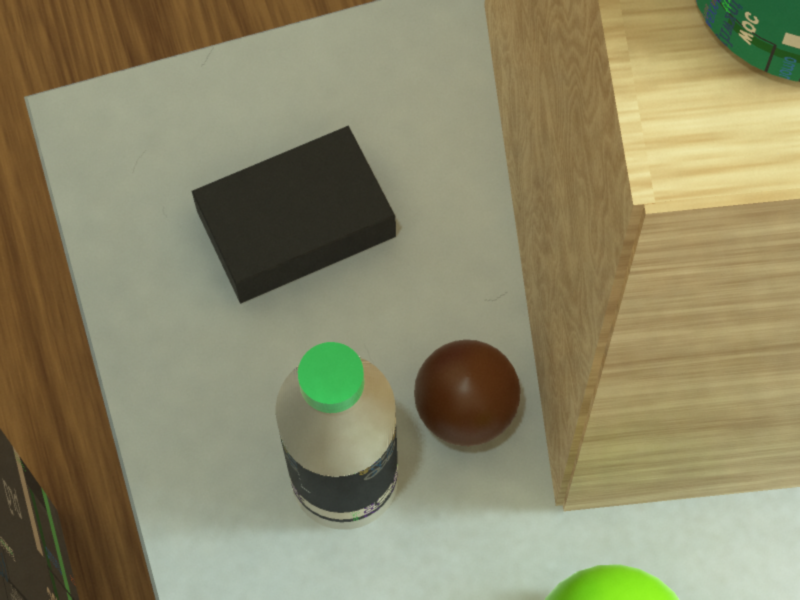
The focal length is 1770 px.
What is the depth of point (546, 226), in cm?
86.1
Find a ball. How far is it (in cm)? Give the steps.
Position in the image: (467, 392)
Endpoints: (430, 355), (504, 429)
Apparent size = √((504 − 430)² + (429 − 355)²) = 105 px
Actual size ≈ 5.5 cm
Depth = focal length × actual size ÷ apparent size = 1770 × 5.5 ÷ 105 = 92.7 cm
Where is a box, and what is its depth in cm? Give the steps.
Position in the image: (294, 214)
Endpoints: (214, 247), (375, 178)
Apparent size = √((375 − 214)² + (247 − 178)²) = 175 px
Actual size ≈ 9.8 cm
Depth = focal length × actual size ÷ apparent size = 1770 × 9.8 ÷ 175 = 99.1 cm
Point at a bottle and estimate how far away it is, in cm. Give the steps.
Position in the image: (339, 437)
Endpoints: (280, 438), (396, 433)
Apparent size = √((396 − 280)² + (438 − 433)²) = 116 px
Actual size ≈ 5.6 cm
Depth = focal length × actual size ÷ apparent size = 1770 × 5.6 ÷ 116 = 85.4 cm
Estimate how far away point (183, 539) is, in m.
0.942
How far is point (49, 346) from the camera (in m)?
1.838
